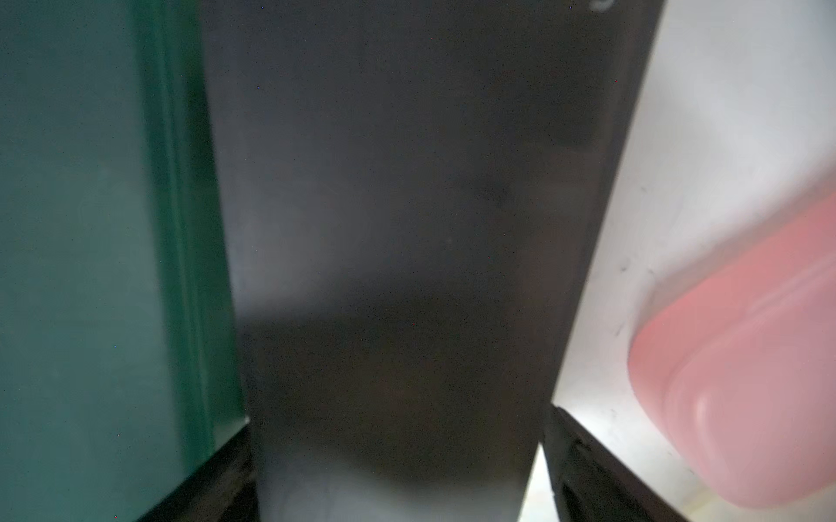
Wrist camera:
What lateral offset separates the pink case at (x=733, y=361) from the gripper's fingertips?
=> right: 8.3 centimeters
